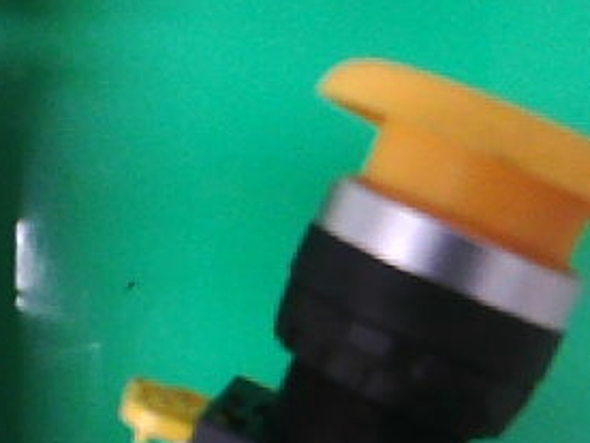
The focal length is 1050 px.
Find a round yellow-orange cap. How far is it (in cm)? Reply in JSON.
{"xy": [486, 165], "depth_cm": 10.6}
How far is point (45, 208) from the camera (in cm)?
21.3
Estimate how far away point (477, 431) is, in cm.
10.8
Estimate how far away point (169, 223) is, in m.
0.217
